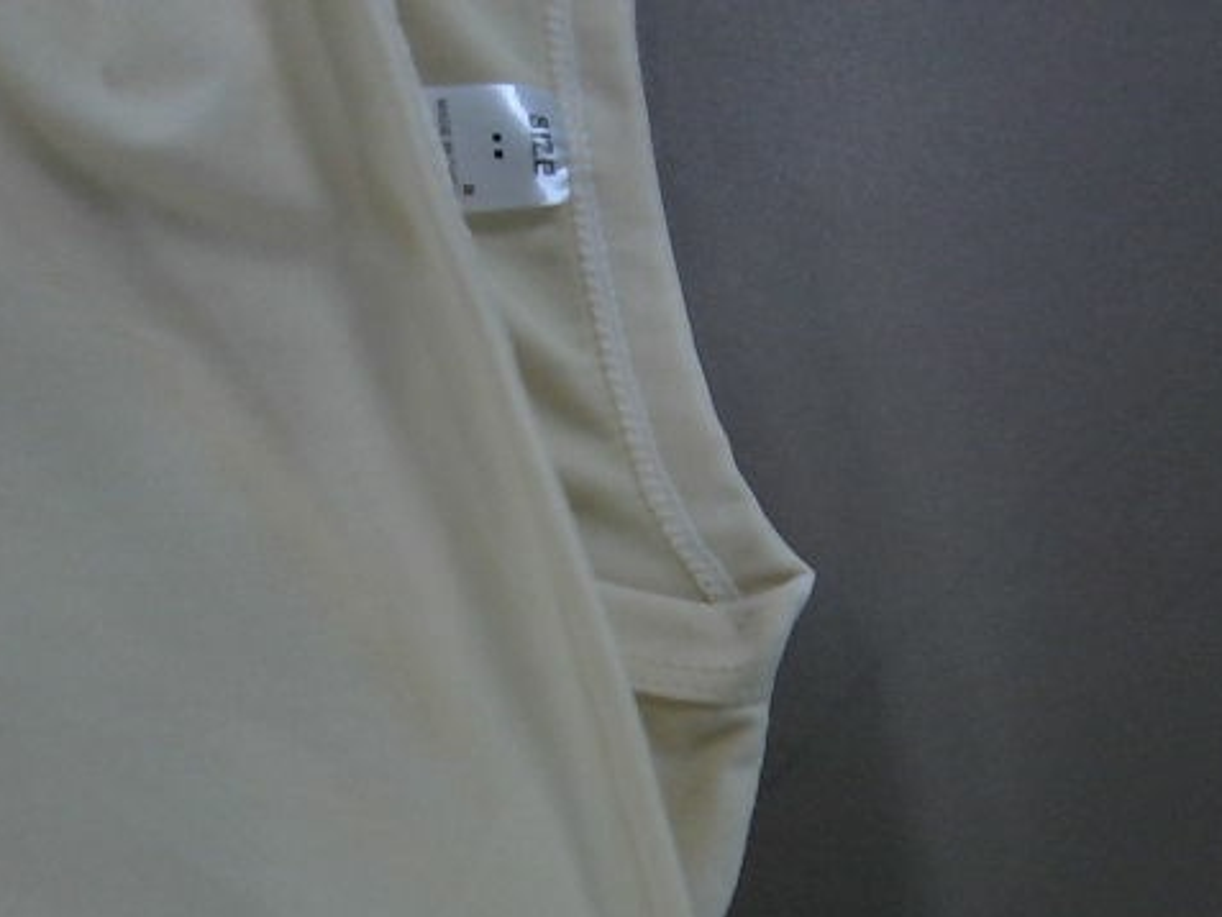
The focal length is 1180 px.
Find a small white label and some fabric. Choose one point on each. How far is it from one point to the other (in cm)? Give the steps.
Small white label: at (500, 134), depth ≈ 19.6 cm
Fabric: at (308, 587), depth ≈ 18.3 cm
Difference across the image ≈ 8.1 cm
Depth difference = 19.6 - 18.3 = 1.3 cm
Distance = √(difference across the image² + depth difference²) = √(8.1² + 1.3²) = 8.2 cm
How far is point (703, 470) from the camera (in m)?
0.20
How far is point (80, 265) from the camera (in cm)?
18.6
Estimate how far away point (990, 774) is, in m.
0.20
